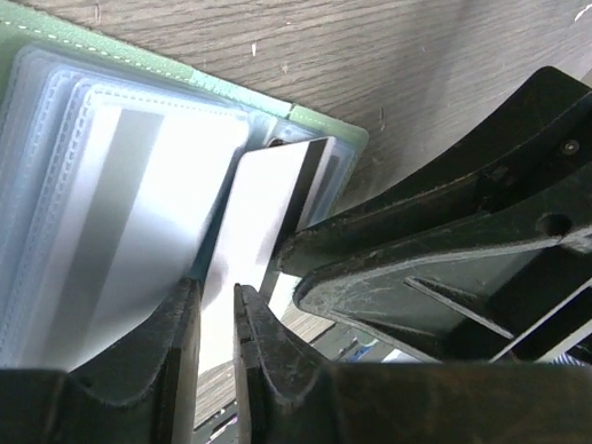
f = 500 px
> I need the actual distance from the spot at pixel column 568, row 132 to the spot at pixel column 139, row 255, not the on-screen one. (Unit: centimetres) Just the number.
15.5
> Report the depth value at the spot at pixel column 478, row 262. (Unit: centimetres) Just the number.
17.1
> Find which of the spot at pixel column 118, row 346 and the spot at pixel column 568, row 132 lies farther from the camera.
spot at pixel column 568, row 132
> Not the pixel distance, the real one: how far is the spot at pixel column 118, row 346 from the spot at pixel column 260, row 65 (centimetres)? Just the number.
8.6
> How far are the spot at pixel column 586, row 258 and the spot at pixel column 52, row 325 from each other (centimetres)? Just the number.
15.9
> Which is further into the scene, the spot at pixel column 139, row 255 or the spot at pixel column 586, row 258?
spot at pixel column 586, row 258
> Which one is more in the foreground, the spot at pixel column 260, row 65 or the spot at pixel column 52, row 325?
spot at pixel column 52, row 325
